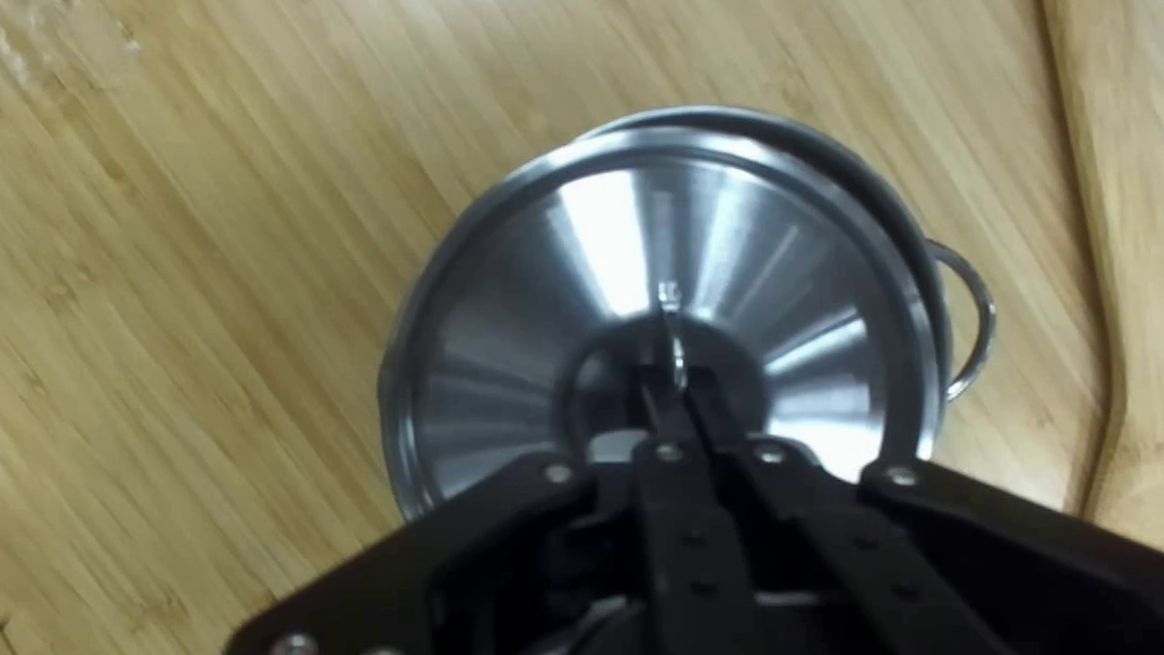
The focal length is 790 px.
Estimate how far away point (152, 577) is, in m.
0.246
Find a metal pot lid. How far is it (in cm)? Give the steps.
Pixel: (653, 215)
Edges: (392, 334), (916, 288)
Span in the image = √((916 − 392)² + (334 − 288)²) = 526 px
True span ≈ 10.8 cm
Distance from the camera = focal length × true span / span in the image = 790 × 10.8 / 526 = 16.2 cm
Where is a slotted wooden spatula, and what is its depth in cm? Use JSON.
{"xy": [1159, 492], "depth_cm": 24.9}
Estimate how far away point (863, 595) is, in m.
0.088
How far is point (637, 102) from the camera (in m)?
0.232
